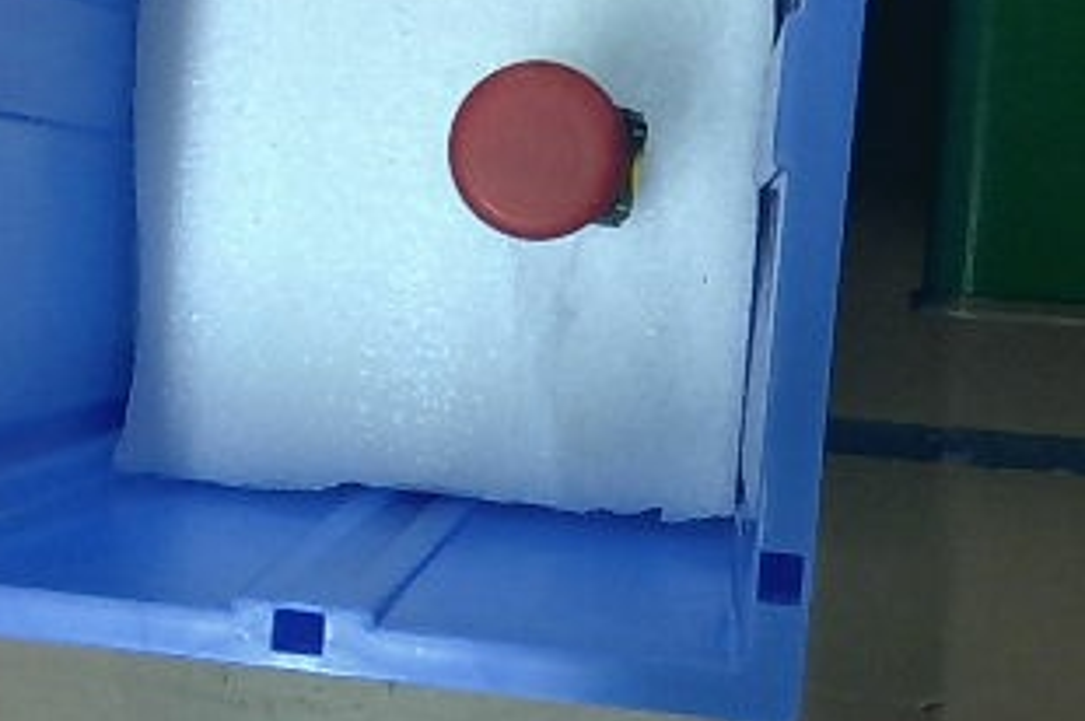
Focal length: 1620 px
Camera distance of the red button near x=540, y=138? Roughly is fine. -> 14 inches
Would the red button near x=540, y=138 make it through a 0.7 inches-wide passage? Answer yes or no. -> No
